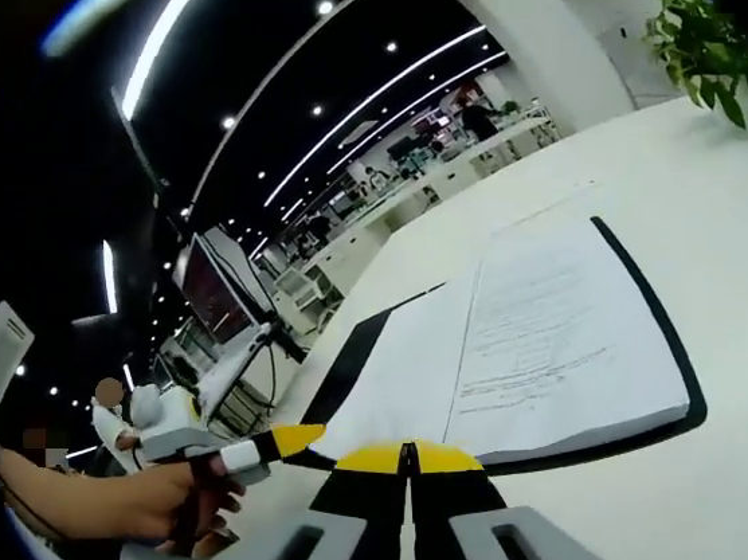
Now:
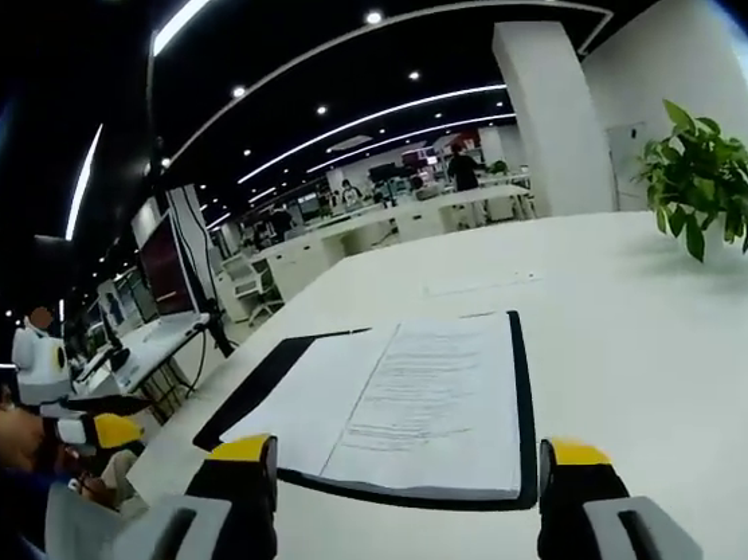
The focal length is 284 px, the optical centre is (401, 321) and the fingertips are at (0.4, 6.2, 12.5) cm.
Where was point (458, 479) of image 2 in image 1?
[617, 411]
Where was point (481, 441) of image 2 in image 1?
[625, 356]
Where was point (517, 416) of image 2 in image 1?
[652, 315]
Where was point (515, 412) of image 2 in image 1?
[648, 311]
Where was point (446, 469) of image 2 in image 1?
[598, 402]
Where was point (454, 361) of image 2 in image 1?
[556, 281]
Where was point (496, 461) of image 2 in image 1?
[654, 374]
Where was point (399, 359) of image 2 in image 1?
[493, 298]
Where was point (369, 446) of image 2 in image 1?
[493, 404]
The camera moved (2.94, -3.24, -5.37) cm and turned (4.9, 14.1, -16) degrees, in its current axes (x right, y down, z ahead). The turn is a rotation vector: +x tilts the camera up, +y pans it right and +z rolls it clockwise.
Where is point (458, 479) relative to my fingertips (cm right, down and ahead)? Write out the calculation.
Match in image 1: (617, 411)
Lens distortion: too large to triangulate
Depth ≈ 20.4 cm
Right of the camera ≈ 4.6 cm
Down from the camera ≈ 12.9 cm
Offset = (right, down, depth) - fingertips = (4.6, 12.9, 20.4) - (0.4, 6.2, 12.5) = (4.2, 6.7, 7.9) cm
Is that point where the fingertips would close? no
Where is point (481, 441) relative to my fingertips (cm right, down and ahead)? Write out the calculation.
Match in image 1: (625, 356)
Lens distortion: too large to triangulate
Depth ≈ 23.4 cm
Right of the camera ≈ 7.2 cm
Down from the camera ≈ 10.8 cm
Offset = (right, down, depth) - fingertips = (7.2, 10.8, 23.4) - (0.4, 6.2, 12.5) = (6.8, 4.6, 10.9) cm
Is that point where the fingertips would close? no
